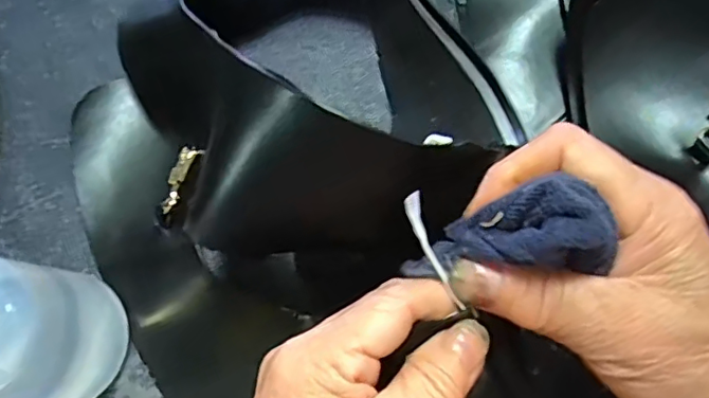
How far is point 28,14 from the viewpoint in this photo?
347mm

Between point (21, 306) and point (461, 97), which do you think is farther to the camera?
point (461, 97)

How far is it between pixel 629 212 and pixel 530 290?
0.123 feet

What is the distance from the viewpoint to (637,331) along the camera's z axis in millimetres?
178

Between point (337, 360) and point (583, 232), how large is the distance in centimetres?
8.0

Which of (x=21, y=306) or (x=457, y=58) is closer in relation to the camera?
(x=21, y=306)

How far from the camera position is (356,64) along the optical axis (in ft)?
1.11

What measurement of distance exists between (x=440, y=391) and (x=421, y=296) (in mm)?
29

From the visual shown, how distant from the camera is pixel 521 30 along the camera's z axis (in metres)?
0.33

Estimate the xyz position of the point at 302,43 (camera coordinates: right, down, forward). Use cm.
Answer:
(-2.9, -8.7, 34.1)

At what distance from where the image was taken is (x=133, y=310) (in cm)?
29.8

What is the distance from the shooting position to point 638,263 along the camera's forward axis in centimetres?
18.2

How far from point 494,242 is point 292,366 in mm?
72

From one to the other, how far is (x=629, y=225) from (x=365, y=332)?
3.37 inches

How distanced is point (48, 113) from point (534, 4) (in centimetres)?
26.9

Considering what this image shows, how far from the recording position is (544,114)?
0.32 metres

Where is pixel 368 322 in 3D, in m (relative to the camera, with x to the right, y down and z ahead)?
(0.004, 0.038, 0.188)

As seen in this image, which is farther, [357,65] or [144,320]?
[357,65]

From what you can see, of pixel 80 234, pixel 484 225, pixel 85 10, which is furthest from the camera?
pixel 85 10

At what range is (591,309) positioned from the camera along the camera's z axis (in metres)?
0.18

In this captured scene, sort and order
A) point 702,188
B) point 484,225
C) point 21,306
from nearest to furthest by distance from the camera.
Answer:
point 484,225 < point 21,306 < point 702,188

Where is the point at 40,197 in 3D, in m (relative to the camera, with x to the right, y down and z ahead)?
(-0.164, -0.001, 0.319)

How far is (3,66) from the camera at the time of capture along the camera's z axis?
0.34 metres
